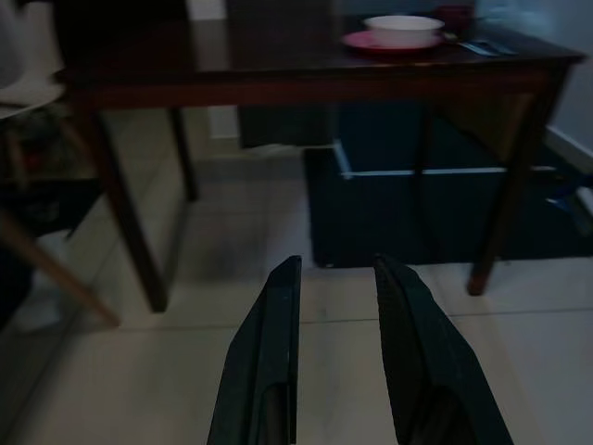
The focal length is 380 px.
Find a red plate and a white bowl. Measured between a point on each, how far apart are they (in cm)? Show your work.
Red plate: pixel (361, 41), depth ≈ 82.0 cm
White bowl: pixel (394, 31), depth ≈ 76.1 cm
Difference in the image plane ≈ 5.6 cm
Depth difference = 82.0 - 76.1 = 5.9 cm
Straight-line distance = √(difference in the image plane² + depth difference²) = √(5.6² + 5.9²) = 8.1 cm
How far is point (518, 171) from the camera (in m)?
0.854
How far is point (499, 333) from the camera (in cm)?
96.6
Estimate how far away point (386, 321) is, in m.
0.090
